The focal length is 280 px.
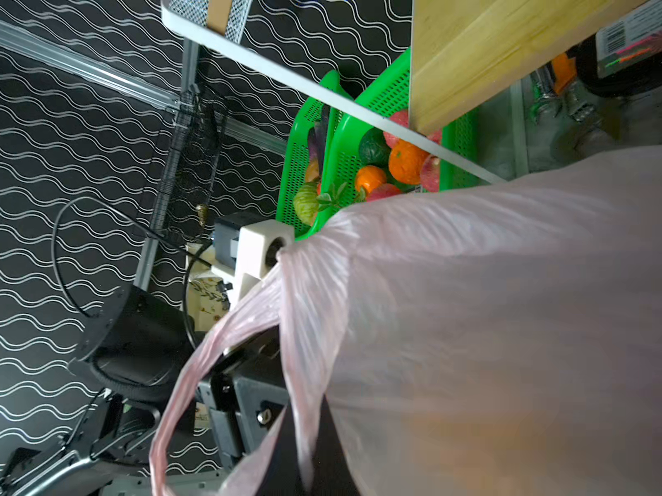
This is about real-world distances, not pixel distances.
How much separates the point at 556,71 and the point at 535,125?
1.90 inches

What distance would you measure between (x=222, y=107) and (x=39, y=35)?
0.42m

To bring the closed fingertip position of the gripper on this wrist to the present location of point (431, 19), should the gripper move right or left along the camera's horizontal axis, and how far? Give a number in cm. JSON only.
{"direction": "right", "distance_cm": 9.7}

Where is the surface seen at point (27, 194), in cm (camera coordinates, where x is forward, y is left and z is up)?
(55.2, 67.3, 11.1)

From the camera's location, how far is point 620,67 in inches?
9.92

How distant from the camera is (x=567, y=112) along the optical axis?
0.950ft

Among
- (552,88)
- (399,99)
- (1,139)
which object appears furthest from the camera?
(1,139)

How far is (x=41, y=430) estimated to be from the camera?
0.52 metres

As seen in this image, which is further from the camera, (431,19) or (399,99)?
(399,99)

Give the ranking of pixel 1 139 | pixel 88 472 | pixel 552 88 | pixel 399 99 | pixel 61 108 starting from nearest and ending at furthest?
pixel 88 472, pixel 552 88, pixel 399 99, pixel 1 139, pixel 61 108

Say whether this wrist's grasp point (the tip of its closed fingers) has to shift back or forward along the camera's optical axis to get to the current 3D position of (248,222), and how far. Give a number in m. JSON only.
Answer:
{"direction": "forward", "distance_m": 0.070}

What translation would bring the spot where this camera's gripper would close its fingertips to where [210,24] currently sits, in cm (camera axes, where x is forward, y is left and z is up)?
(6.3, 6.3, 17.4)

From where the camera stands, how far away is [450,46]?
22.4 centimetres

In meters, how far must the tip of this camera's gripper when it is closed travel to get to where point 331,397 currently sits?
0.05

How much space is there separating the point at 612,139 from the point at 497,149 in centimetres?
10.3

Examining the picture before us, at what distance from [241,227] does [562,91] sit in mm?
342

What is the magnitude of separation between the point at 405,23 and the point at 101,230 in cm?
77.6

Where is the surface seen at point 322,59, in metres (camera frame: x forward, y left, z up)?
(0.603, 0.021, 0.390)

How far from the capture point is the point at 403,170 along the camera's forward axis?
41.0 centimetres

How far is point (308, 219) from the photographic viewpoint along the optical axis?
640 millimetres

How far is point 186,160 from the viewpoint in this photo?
74.1 centimetres

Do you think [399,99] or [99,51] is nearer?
[399,99]

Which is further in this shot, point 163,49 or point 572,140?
point 163,49

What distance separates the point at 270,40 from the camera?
0.57 m

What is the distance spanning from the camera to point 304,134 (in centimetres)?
78.5

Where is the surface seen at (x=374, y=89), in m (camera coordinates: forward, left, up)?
(0.444, -0.067, 0.237)

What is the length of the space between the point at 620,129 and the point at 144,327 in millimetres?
412
